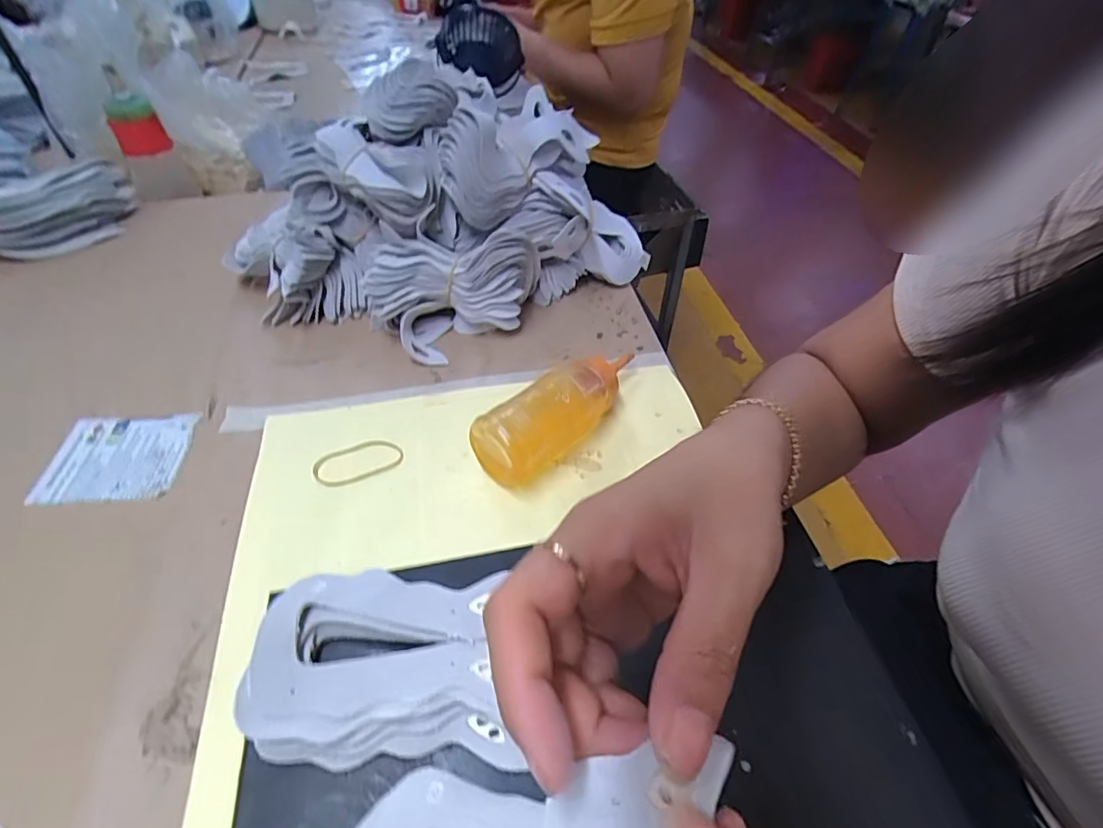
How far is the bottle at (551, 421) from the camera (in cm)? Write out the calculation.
Edges: (475, 457), (633, 354)
Physical size ≈ 13.3 cm
Size in pixels = sqrt((633 - 475)^2 + (457 - 354)^2) = 189 px
Focal length ≈ 550 px
Depth = focal length * physical size / size in pixels = 550 * 13.3 / 189 = 38.7 cm
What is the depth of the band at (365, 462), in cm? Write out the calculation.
Edges: (313, 477), (401, 448)
Physical size ≈ 6.4 cm
Size in pixels = sqrt((401 - 313)^2 + (477 - 448)^2) = 93 px
Depth = focal length * physical size / size in pixels = 550 * 6.4 / 93 = 37.8 cm
